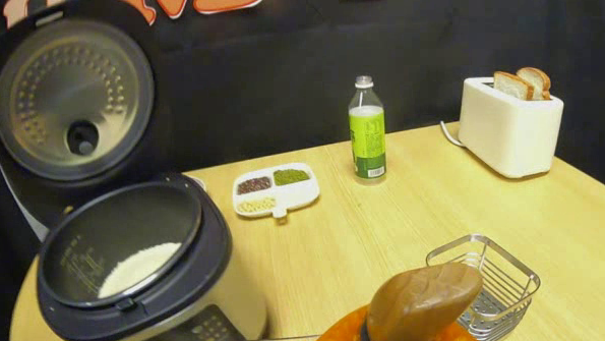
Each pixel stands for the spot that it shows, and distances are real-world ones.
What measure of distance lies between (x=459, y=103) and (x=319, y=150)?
43.5 cm

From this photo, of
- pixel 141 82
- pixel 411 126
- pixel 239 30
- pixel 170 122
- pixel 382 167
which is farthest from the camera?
pixel 411 126

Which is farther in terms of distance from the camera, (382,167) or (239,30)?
(239,30)

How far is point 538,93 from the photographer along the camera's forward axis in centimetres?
43.8

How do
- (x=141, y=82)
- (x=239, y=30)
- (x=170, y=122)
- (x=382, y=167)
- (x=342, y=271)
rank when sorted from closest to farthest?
(x=141, y=82) < (x=342, y=271) < (x=382, y=167) < (x=239, y=30) < (x=170, y=122)

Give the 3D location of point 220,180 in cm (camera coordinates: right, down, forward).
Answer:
(-18.5, 2.6, 70.5)

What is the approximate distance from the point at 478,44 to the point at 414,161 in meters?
0.457

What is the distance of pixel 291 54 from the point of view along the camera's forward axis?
70.4 centimetres

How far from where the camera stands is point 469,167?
1.878ft

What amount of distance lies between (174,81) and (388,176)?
0.542 metres

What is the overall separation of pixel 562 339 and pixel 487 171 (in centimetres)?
40.9

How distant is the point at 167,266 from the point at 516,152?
0.538m

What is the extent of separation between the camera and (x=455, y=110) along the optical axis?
32.90 inches

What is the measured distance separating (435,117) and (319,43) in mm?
404

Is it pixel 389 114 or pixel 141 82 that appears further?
pixel 389 114

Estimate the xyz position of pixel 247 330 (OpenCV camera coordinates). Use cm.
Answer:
(-6.4, 17.3, 28.0)

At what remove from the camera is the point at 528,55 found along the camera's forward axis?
2.482 feet

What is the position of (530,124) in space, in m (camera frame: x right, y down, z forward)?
(0.366, -0.086, 0.428)

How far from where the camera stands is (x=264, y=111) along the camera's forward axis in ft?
2.522

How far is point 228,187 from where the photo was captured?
0.663m

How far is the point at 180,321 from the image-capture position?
0.204 metres

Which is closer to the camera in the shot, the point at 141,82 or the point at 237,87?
the point at 141,82

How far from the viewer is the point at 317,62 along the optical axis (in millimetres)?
722
